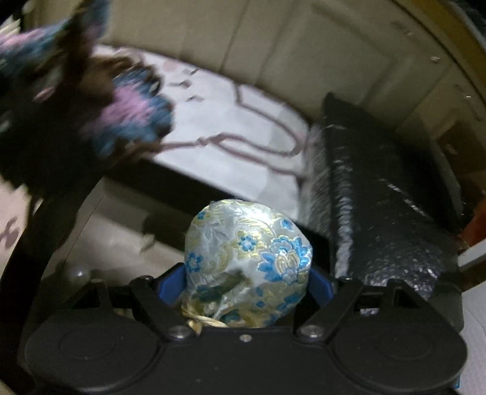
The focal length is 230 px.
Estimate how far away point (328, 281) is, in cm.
9.6
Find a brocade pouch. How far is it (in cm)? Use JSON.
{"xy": [248, 264], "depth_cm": 10.4}
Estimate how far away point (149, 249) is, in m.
0.168
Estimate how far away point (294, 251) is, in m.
0.113
